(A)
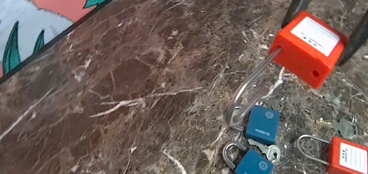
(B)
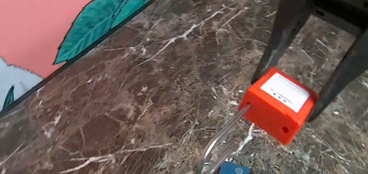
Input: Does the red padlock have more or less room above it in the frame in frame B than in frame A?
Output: more
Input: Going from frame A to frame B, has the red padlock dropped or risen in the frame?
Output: dropped
